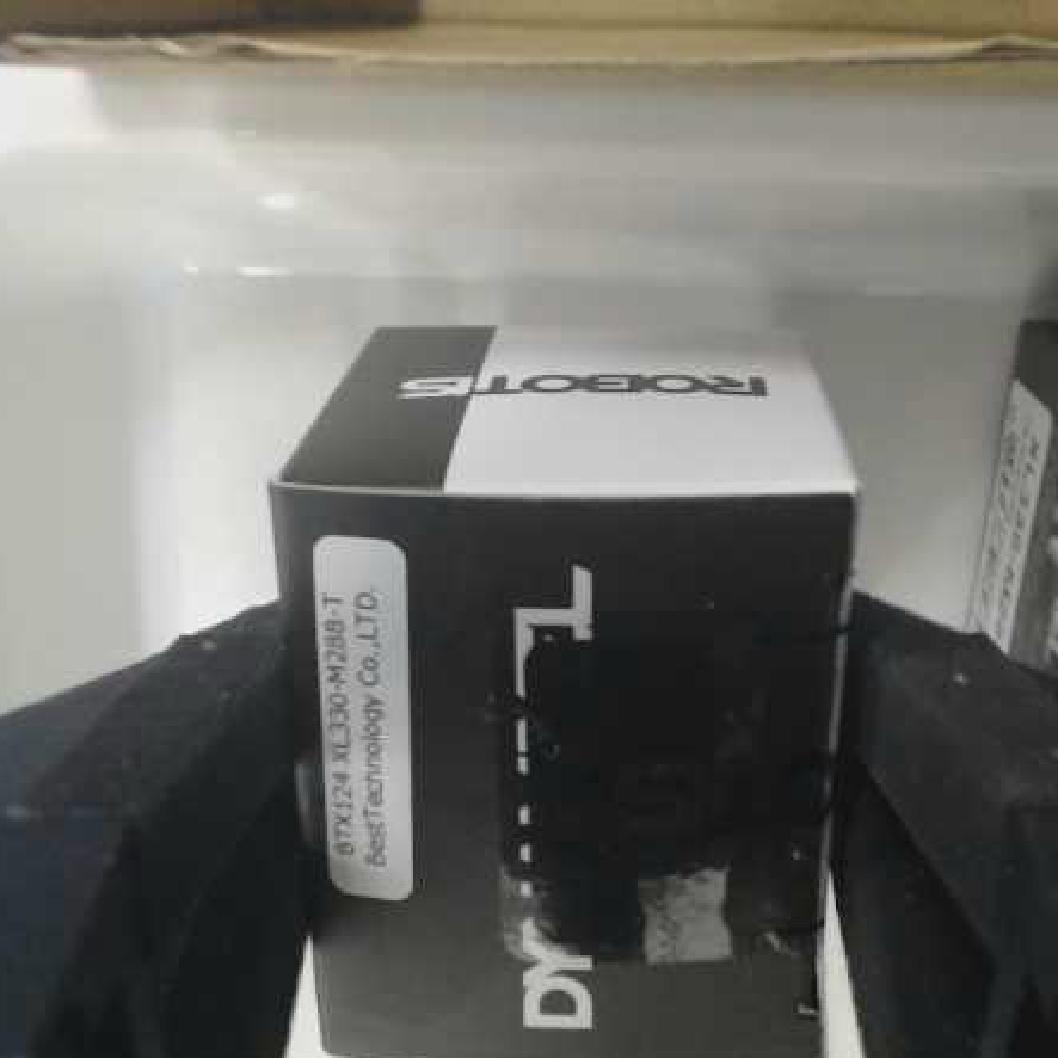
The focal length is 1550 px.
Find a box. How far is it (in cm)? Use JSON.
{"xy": [567, 543], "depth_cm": 12.1}
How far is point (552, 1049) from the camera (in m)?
0.14
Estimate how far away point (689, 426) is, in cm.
13.5
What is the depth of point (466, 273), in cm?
18.8
